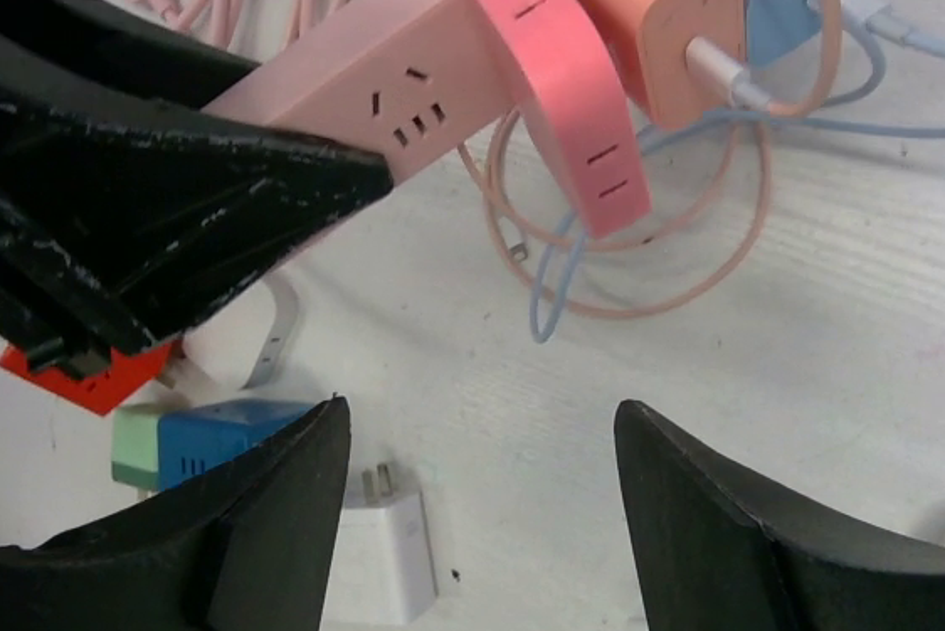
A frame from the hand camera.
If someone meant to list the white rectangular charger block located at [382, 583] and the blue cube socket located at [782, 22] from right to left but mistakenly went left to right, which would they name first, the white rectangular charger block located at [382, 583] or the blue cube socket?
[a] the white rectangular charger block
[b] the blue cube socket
a
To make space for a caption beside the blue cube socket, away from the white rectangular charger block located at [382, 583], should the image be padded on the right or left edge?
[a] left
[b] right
b
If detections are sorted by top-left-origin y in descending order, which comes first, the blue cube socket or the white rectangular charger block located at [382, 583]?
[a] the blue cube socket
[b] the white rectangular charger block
b
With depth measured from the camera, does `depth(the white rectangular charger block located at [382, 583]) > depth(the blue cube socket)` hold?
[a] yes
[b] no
a
